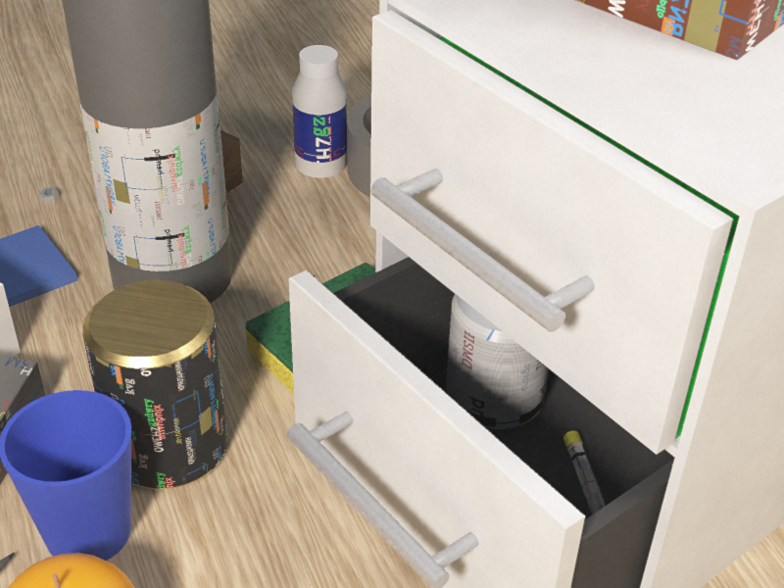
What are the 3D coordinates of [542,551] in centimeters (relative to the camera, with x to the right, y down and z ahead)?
(7.0, 12.0, 54.1)

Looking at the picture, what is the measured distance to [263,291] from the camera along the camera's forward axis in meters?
0.847

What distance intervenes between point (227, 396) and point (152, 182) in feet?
0.485

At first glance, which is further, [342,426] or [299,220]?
[299,220]

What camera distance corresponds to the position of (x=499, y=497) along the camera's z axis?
0.553 metres

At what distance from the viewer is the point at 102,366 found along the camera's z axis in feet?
2.109

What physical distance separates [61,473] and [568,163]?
1.171ft

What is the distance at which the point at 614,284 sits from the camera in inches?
20.17

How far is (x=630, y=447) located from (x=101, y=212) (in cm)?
38.5

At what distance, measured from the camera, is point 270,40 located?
1132 millimetres

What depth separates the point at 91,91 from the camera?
0.719 meters

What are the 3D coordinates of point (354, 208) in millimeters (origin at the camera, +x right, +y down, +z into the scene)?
(-30, -68, 927)

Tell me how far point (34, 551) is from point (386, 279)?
0.840 ft

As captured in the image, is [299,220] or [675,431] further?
[299,220]

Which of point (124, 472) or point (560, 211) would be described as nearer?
point (560, 211)

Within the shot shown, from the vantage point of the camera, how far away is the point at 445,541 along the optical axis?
2.029ft

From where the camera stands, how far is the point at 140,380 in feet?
2.101
